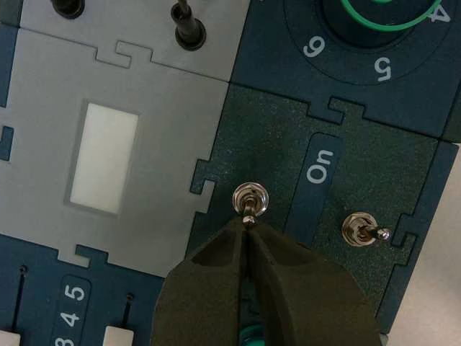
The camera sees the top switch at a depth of fifteen centimetres.
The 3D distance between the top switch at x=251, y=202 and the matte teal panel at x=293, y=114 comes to four centimetres.
